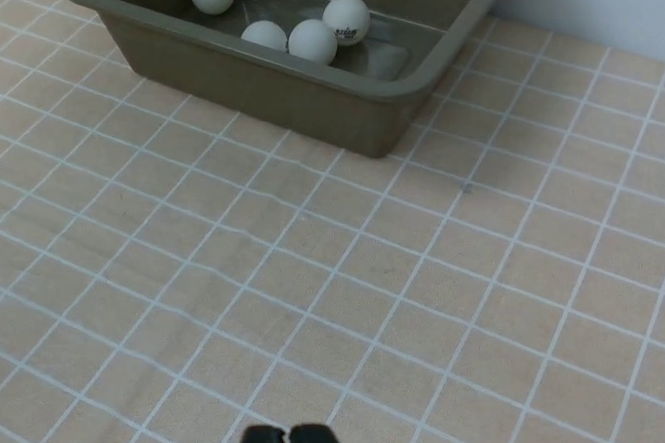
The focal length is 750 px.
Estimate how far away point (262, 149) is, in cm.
58.1
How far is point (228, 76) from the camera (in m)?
0.566
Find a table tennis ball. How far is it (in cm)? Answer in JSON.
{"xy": [347, 16], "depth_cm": 61.6}
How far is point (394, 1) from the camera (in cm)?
65.9
